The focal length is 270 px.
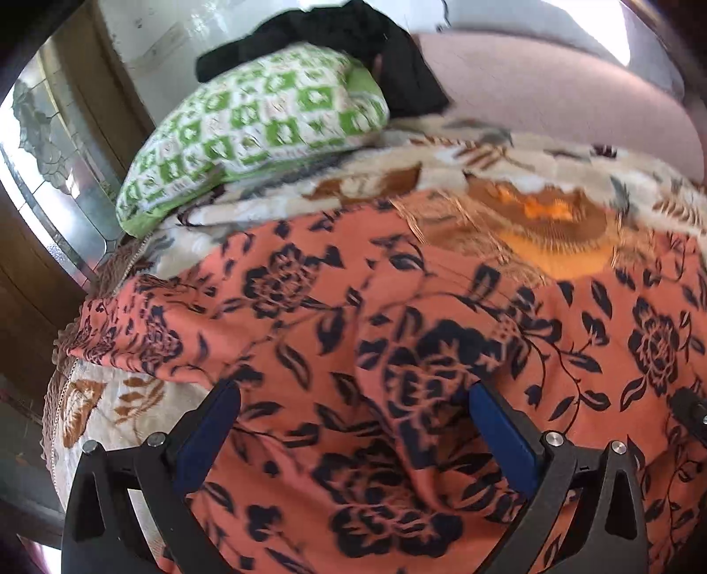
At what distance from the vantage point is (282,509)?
111 mm

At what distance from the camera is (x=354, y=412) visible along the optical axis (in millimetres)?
145

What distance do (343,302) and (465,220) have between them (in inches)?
4.76

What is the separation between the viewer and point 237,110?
26.7 centimetres

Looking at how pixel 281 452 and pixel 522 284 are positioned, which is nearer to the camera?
pixel 281 452

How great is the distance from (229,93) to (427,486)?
46.1cm

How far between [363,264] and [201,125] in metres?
0.319

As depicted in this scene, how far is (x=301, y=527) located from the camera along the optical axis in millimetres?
102

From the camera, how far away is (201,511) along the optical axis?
112mm

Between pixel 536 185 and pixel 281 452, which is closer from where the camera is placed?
pixel 281 452

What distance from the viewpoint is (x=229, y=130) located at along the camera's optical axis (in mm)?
278

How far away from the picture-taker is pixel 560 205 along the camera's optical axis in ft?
0.635

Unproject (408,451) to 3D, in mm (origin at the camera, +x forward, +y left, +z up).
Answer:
(109, -25, -68)

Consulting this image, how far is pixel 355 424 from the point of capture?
0.457 ft

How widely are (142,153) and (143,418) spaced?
0.428 meters

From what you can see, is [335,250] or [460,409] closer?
[460,409]

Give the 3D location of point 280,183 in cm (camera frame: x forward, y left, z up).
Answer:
(34.6, 10.1, 16.8)
